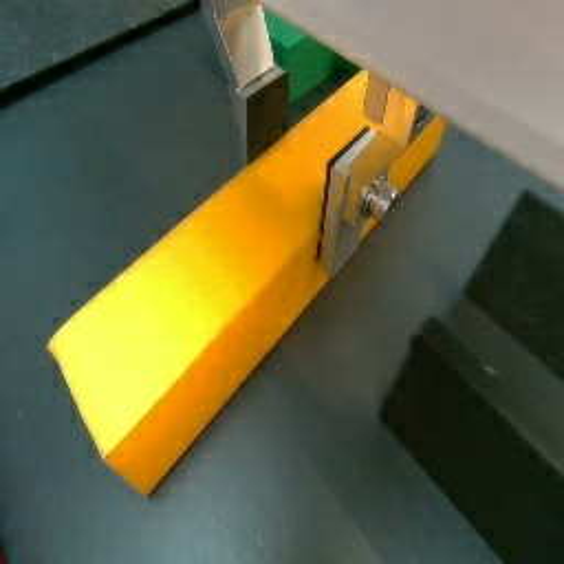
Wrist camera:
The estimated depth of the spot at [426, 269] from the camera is 0.166 m.
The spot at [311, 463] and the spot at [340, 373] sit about 0.030 m from each other.
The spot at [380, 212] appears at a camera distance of 0.112 m.
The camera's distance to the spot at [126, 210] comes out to 0.186 m.
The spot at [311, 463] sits 0.126 m from the camera.
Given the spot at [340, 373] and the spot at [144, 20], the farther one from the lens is the spot at [144, 20].
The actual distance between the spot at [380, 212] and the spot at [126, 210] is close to 0.137 m.
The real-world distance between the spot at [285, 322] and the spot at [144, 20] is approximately 0.237 m.
